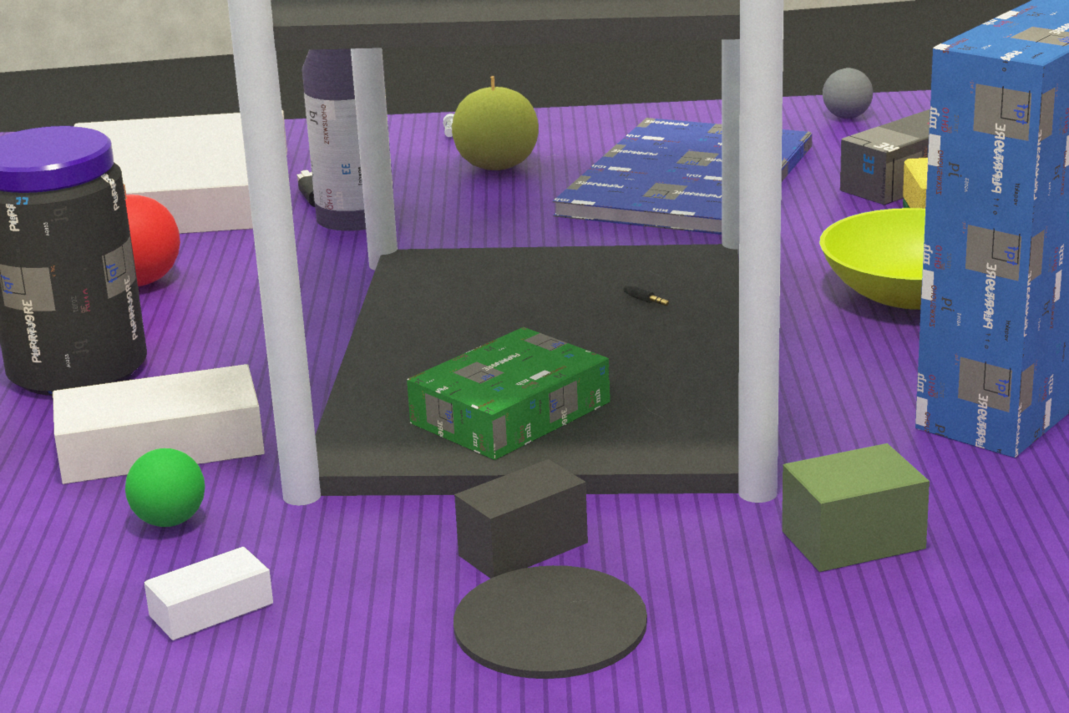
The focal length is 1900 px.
From the lens, the surface at <797, 532> is about 918 mm away.
From the lens, the ball seen at <164, 487> is about 946 mm away.
Looking at the block seen at <208, 593> and the surface at <632, 303>, the one further back is the surface at <632, 303>.
Relative to the camera, the plug seen at <644, 295> sits at a depth of 1172 mm.
The surface at <149, 33> appears at a camera distance of 4151 mm.
From where the picture was taken, the surface at <1046, 383> is about 1004 mm away.
